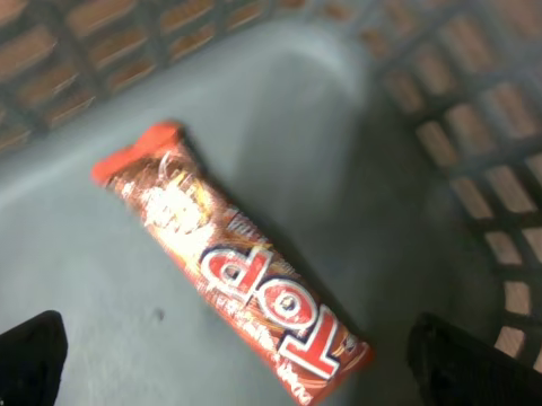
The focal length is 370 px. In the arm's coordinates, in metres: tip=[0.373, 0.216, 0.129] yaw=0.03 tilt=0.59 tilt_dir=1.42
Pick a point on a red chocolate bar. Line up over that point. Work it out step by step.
Red chocolate bar: at (233, 281)
Spot straight below the gripper: (211, 290)
Offset right in the image ≈ 0.011 m
Offset up in the image ≈ 0.005 m
Image right, in the arm's axes = (cos(yaw), sin(yaw)) = (cos(0.03), sin(0.03)) = (1.000, 0.030)
Image up, in the arm's axes = (-sin(yaw), cos(yaw)) = (-0.030, 1.000)
Move = offset right × image right + offset up × image up = 0.011 × (1.000, 0.030) + 0.005 × (-0.030, 1.000) = (0.011, 0.005) m
Target = tip + move = (0.373, 0.216) + (0.011, 0.005) = (0.384, 0.221) m
Distance to move = √(0.011² + 0.005²) = 0.012 m
Lined up already (within 0.02 m)? 0.012 < 0.02, so yes
